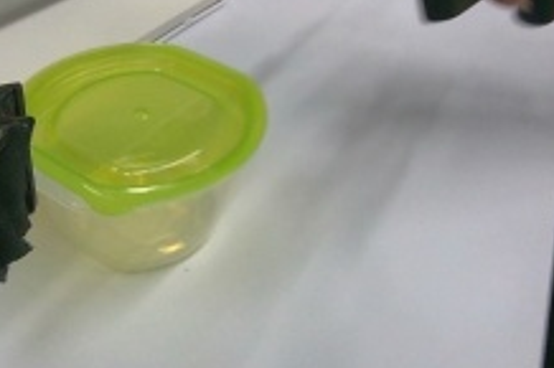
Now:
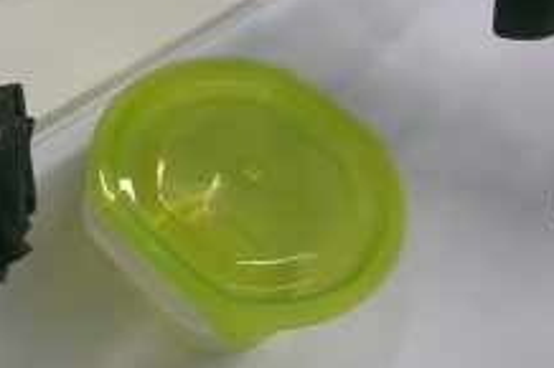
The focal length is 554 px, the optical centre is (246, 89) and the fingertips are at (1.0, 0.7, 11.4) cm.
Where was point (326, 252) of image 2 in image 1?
[209, 147]
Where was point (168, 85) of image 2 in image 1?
[74, 67]
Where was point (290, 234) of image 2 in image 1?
[183, 148]
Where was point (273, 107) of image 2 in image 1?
[165, 74]
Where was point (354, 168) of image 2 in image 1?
[231, 101]
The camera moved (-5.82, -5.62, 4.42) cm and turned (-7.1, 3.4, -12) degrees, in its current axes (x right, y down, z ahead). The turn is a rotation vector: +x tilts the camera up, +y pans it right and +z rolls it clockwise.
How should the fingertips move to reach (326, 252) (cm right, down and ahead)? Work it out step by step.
Same point in image 1: (209, 147)
Lens distortion: small
With the camera's turn undone = (209, 147) rotated by (7.1, -3.4, 12) degrees = (172, 66)
Parallax in y = 66 - 252 = -186 px
Pixels from centre = 66 - 89 = -23 px
Depth = (focal length * move down - pixels from centre * move ahead) / parallax = (554 * (-5.62) - (-23) * 4.42) / (-186) = (-3113.48 - (-101.66)) / (-186) = -3011.82 / (-186) = 16.2 cm
Right of the camera = (x - centre x) * depth / focal length = (326 - 246) * 16.2 / 554 = 2.3 cm
Down from the camera = (y - centre y) * depth / focal length = (252 - 89) * 16.2 / 554 = 4.8 cm
Offset = (right, down, depth) - fingertips = (2.3, 4.8, 16.2) - (1.0, 0.7, 11.4) = (1.3, 4.1, 4.8) cm
Between the fingers? no
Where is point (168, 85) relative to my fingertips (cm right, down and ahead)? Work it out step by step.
Same point in image 1: (74, 67)
Lens distortion: small
With the camera's turn undone = (74, 67) rotated by (7.1, -3.4, 12) degrees = (50, -44)
Parallax in y = -44 - 85 = -129 px
Pixels from centre = -44 - 89 = -133 px
Depth = (focal length * move down - pixels from centre * move ahead) / parallax = (554 * (-5.62) - (-133) * 4.42) / (-129) = (-3113.48 - (-587.86)) / (-129) = -2525.62 / (-129) = 19.6 cm
Right of the camera = (x - centre x) * depth / focal length = (168 - 246) * 19.6 / 554 = -2.8 cm
Down from the camera = (y - centre y) * depth / focal length = (85 - 89) * 19.6 / 554 = -0.1 cm
Offset = (right, down, depth) - fingertips = (-2.8, -0.1, 19.6) - (1.0, 0.7, 11.4) = (-3.8, -0.8, 8.2) cm
Between the fingers? no
